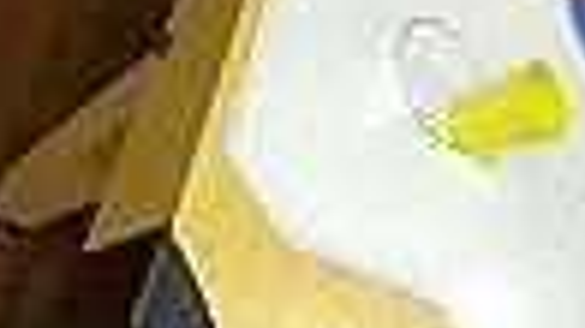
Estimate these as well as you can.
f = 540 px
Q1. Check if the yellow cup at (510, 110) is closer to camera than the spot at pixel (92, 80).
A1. Yes

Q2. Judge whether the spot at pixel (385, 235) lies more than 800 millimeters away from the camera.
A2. No

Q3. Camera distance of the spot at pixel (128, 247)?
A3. The camera is 312 millimeters from the spot at pixel (128, 247).

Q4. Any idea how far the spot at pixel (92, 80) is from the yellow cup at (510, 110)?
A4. Somewhere around 895 millimeters.

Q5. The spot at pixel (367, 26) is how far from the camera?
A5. That's 439 millimeters.

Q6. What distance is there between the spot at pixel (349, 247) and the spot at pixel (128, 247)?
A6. My estimate is 143 millimeters.

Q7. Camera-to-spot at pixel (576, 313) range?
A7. It's roughly 537 millimeters from the lens.

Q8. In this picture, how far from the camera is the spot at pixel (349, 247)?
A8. 371 millimeters, roughly.

